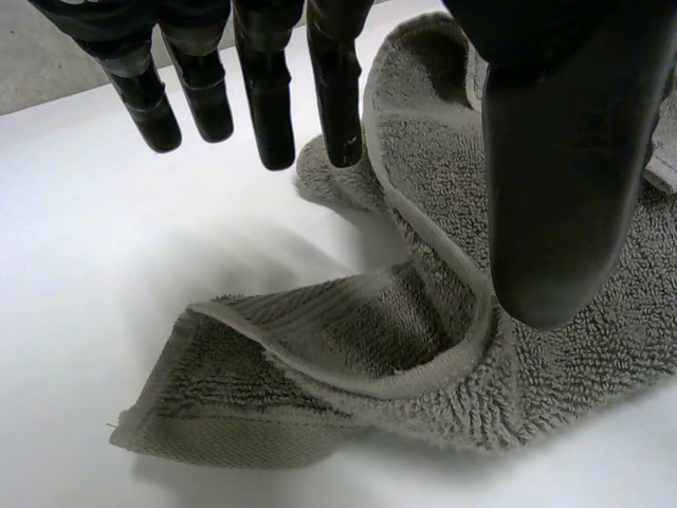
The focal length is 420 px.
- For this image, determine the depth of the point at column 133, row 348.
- Looks like 19.3 centimeters.
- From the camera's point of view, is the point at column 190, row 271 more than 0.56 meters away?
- No.
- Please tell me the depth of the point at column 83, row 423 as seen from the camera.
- Around 16.7 centimeters.
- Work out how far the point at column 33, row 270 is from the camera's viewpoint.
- Looks like 25.3 centimeters.
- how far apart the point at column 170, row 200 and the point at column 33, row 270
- My estimate is 9.4 centimeters.
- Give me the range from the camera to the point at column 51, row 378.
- 18.7 centimeters or so.
